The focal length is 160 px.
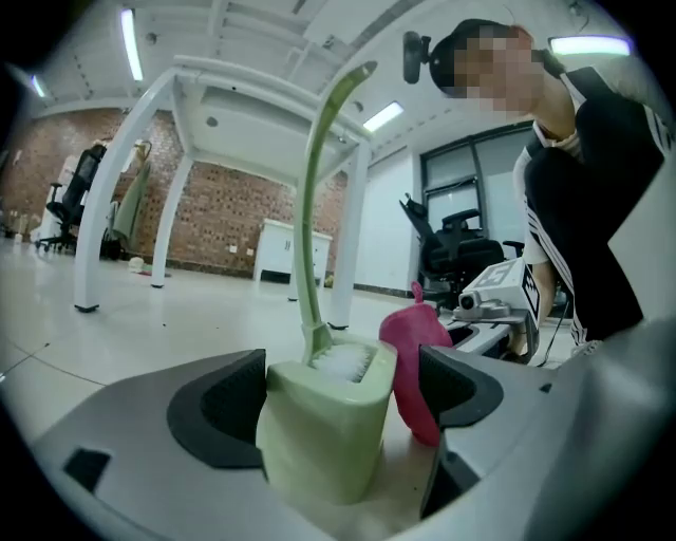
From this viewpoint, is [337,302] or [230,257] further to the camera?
[230,257]

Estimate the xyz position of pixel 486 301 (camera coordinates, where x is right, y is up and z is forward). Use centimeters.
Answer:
(17.0, -3.7, 15.4)

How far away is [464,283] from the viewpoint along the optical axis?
0.974m

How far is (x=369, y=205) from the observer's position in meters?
3.043

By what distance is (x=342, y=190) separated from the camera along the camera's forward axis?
10.131 feet

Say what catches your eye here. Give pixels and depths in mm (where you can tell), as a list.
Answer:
- pale green holder [316, 437]
- toilet brush [310, 212]: 128 mm

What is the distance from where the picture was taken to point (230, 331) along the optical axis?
0.341m

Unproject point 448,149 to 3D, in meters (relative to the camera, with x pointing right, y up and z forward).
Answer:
(1.756, 2.072, 2.043)

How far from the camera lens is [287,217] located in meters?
2.441

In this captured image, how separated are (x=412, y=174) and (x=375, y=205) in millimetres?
875

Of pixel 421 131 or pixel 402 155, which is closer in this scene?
pixel 421 131

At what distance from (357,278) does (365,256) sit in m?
0.455

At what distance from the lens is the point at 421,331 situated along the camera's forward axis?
118 mm

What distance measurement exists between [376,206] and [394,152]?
1.147 meters

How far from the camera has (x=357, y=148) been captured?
52.5 cm

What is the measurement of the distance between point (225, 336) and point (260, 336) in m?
0.083

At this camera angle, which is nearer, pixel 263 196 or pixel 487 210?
pixel 487 210

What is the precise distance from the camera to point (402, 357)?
11.7 centimetres
